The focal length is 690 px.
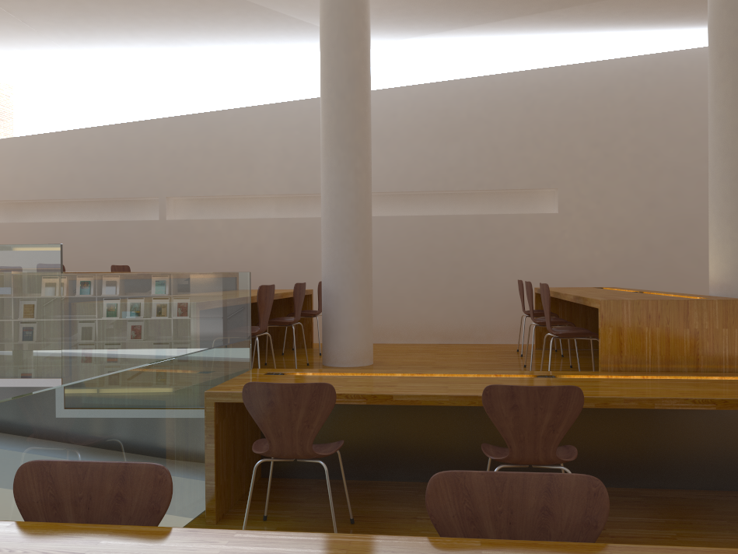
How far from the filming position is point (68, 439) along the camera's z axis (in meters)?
2.29

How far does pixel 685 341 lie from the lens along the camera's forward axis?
3609 mm

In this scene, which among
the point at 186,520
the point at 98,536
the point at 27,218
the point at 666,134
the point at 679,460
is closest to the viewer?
the point at 98,536

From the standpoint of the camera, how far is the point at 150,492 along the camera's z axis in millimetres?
1594

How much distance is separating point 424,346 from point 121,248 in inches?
142

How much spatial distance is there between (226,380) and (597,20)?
17.4 ft

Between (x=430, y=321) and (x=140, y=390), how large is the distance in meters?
4.94

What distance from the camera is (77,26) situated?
7.06m

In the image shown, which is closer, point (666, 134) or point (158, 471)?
point (158, 471)

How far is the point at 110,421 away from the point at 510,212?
5714 millimetres

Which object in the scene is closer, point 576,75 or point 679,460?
point 679,460

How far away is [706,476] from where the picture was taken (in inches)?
140

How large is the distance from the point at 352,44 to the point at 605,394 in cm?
375

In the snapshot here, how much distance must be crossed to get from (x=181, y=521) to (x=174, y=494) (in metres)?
0.15

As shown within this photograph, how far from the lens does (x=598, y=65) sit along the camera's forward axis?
23.6 feet

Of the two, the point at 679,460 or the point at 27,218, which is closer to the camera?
the point at 679,460

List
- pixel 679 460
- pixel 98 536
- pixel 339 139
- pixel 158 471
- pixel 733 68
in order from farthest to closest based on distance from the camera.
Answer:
pixel 339 139 > pixel 733 68 > pixel 679 460 > pixel 158 471 > pixel 98 536

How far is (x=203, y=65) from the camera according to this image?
7859mm

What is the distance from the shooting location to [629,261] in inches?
282

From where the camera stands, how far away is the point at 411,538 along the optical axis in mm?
1370

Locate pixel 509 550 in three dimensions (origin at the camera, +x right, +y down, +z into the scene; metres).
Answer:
(0.27, 0.52, 1.31)

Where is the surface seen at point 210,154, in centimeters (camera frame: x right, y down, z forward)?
(-177, -137, 773)

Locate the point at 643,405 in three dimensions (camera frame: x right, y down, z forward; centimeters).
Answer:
(115, 54, 289)
